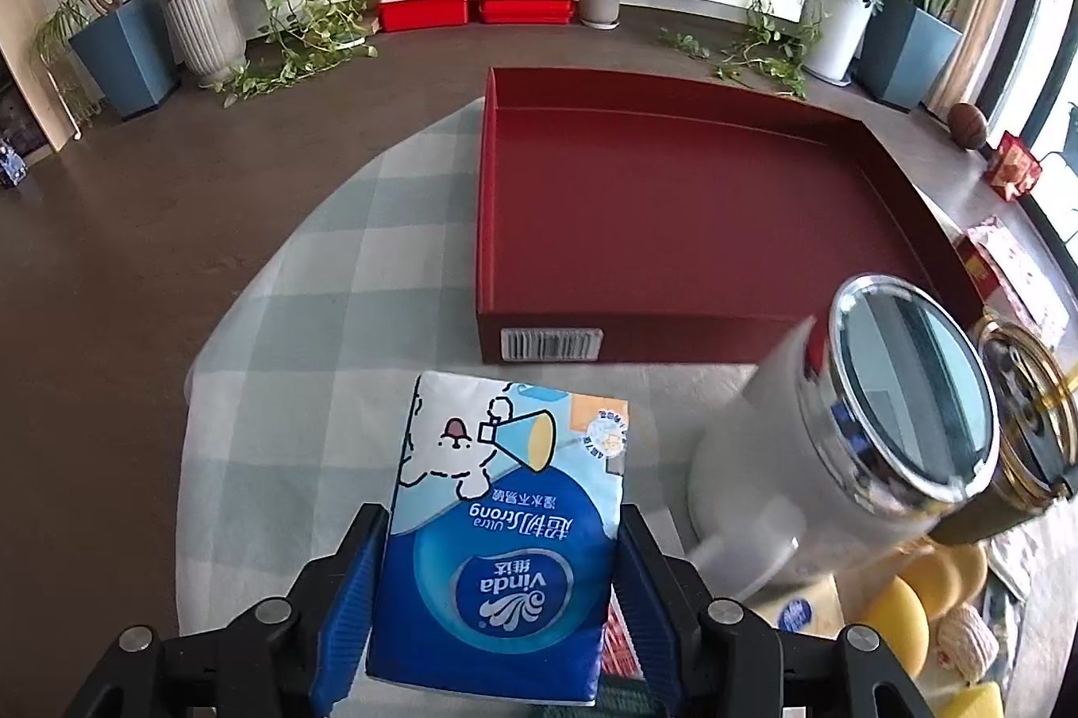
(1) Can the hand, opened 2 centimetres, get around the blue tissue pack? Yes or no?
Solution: no
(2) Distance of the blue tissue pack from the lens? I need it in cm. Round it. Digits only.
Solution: 10
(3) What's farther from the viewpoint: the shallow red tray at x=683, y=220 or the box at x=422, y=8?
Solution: box
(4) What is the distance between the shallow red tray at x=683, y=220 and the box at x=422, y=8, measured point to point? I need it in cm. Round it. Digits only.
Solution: 177
